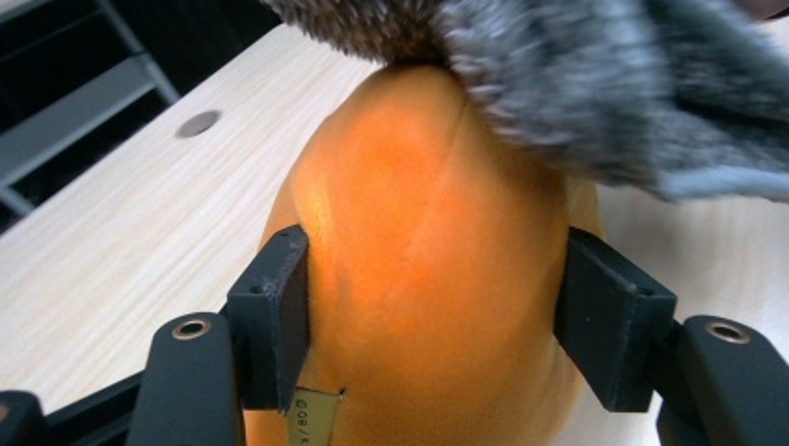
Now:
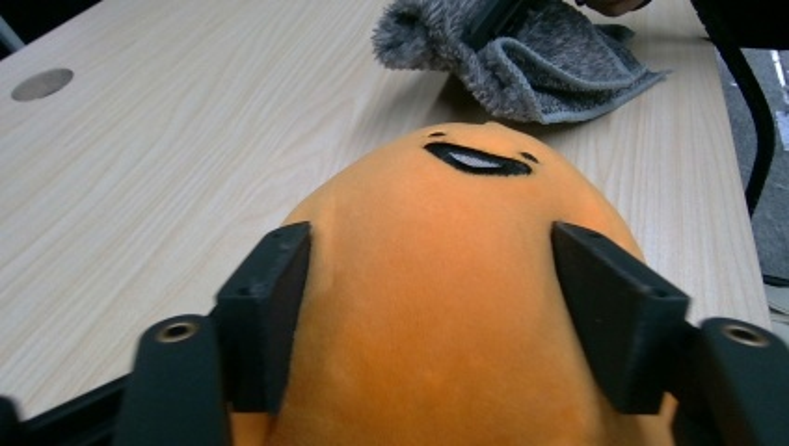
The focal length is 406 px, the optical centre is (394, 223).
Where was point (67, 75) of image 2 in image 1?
[215, 115]
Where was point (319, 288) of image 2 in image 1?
moved
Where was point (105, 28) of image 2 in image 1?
[243, 75]
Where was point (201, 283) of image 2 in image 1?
hidden
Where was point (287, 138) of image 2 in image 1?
hidden
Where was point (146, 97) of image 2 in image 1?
[275, 130]
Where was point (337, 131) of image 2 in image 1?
hidden
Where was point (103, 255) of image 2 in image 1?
[243, 261]
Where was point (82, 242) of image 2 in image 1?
[228, 250]
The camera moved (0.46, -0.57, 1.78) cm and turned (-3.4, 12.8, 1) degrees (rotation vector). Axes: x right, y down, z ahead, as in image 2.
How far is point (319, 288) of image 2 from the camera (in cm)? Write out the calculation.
Same point in image 1: it moved, so can't triangulate
Estimated depth ≈ 9.2 cm
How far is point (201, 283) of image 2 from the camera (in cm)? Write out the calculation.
Same point in image 1: hidden, so can't triangulate
Estimated depth ≈ 20.5 cm
